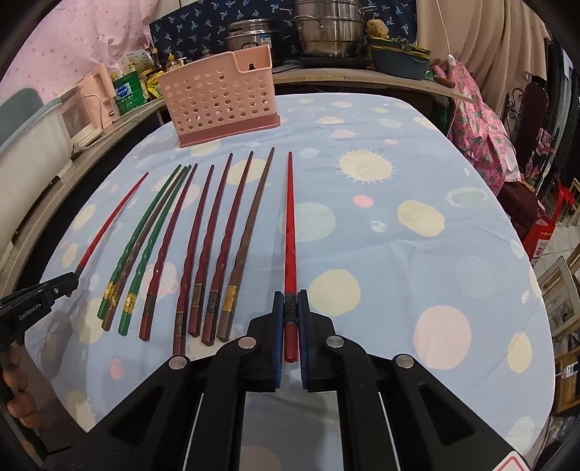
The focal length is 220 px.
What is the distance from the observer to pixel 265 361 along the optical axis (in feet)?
0.214

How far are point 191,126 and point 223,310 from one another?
12.91 inches

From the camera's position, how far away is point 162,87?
25.5 centimetres

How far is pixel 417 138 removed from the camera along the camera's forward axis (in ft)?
0.902

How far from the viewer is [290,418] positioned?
0.099 m

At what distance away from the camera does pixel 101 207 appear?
27.0cm

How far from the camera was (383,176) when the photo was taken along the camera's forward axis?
22.0 cm

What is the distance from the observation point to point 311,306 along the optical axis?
5.67 inches

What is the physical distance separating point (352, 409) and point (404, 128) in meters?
0.384

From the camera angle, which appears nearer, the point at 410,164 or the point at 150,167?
the point at 410,164

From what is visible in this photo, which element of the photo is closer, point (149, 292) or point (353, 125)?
point (149, 292)

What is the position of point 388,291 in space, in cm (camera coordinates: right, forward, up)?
(6.6, 14.2, -3.3)

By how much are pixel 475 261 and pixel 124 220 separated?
1.278 ft

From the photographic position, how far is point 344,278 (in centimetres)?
15.3

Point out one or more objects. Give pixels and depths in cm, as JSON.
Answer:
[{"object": "cloth", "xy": [194, 246], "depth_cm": 18.7}]

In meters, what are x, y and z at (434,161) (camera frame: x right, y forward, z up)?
(0.187, 0.235, 0.108)

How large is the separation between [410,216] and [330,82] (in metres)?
0.596
